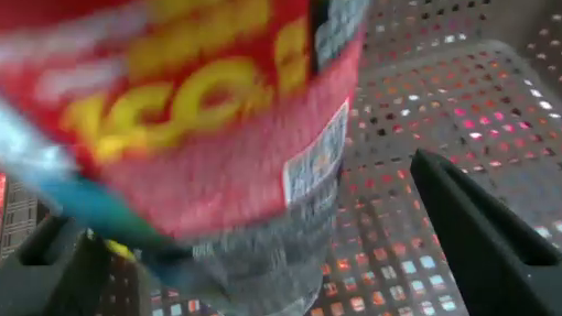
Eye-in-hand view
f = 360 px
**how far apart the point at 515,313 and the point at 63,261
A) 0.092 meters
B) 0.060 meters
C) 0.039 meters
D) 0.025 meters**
A)

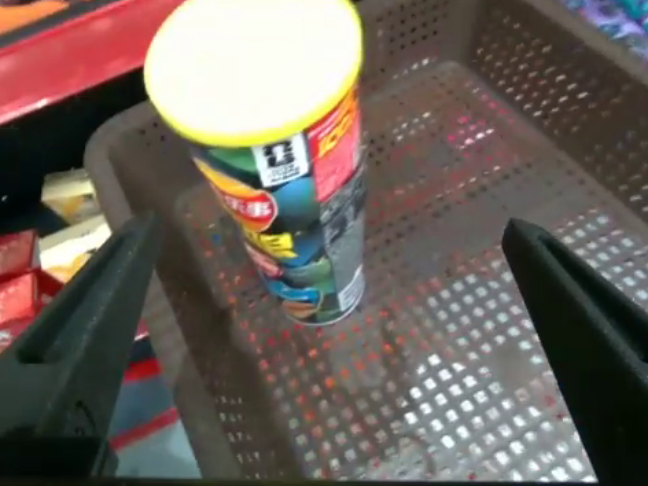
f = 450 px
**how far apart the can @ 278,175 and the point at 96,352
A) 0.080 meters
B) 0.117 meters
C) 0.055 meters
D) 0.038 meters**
A)

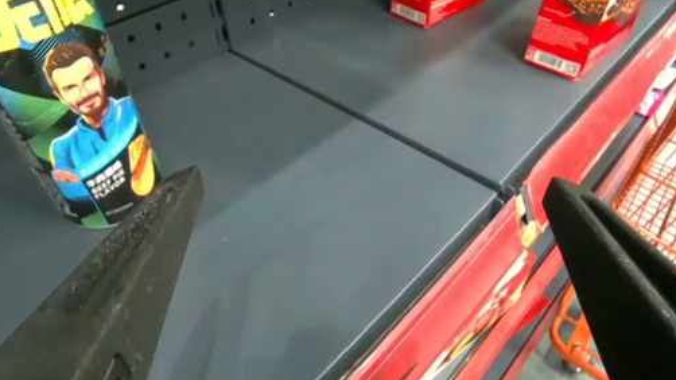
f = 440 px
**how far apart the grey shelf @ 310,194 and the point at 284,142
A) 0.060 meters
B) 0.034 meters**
A)

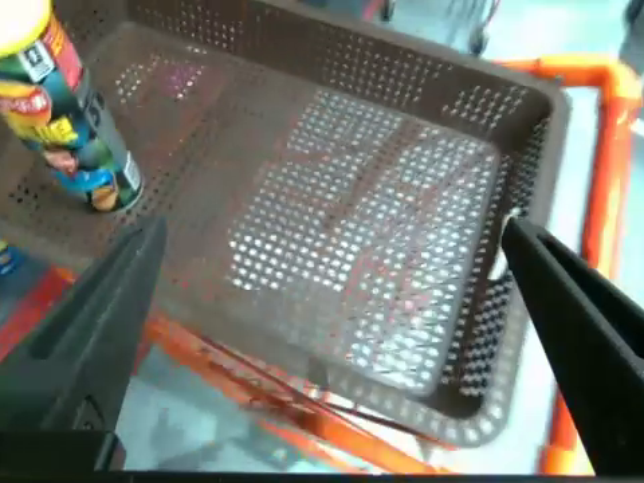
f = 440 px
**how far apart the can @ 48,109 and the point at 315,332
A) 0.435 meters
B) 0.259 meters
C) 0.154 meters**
B)

